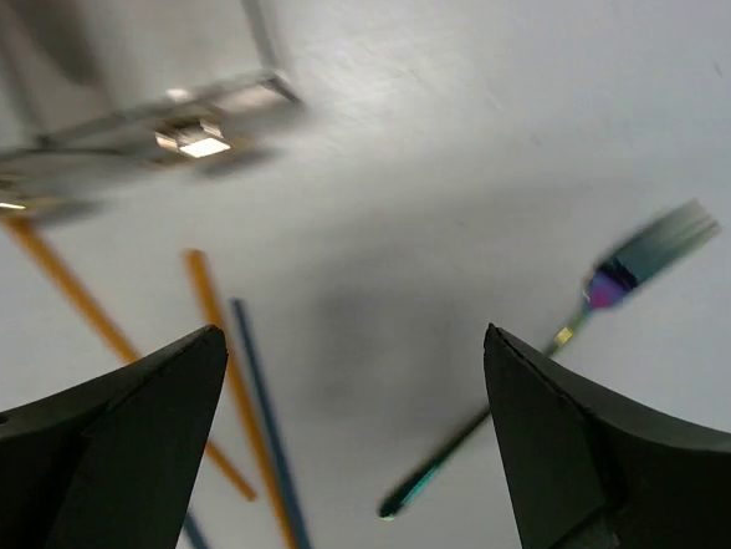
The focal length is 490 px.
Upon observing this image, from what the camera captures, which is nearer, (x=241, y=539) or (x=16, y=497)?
(x=16, y=497)

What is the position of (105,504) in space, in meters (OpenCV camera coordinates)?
(-0.045, 0.039, 0.082)

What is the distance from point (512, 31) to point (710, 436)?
0.607 feet

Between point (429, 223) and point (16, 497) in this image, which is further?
point (429, 223)

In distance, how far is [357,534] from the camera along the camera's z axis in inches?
10.25

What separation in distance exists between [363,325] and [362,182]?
0.220 feet

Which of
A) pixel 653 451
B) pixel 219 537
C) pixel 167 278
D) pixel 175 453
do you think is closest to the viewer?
pixel 653 451

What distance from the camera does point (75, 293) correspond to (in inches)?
9.06

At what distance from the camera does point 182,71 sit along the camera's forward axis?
20.9 centimetres

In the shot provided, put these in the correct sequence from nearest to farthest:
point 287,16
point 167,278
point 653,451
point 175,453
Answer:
point 653,451 < point 175,453 < point 287,16 < point 167,278

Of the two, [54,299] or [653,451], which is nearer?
[653,451]

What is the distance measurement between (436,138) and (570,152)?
0.06 metres

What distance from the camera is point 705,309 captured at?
0.23m

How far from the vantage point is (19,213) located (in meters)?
0.22

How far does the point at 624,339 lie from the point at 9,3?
0.31 m

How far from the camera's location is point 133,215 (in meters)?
0.22

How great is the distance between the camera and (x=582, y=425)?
0.257 ft

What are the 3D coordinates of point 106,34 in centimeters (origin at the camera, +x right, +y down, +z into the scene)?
(-10.8, -10.0, 20.6)

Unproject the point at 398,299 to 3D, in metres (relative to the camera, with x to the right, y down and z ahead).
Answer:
(0.016, 0.012, 0.231)

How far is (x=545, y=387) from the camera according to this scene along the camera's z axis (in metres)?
0.10

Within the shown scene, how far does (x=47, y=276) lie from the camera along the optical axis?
0.752 ft

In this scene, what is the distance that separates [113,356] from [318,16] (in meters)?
0.18

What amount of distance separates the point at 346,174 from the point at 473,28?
8.1 cm
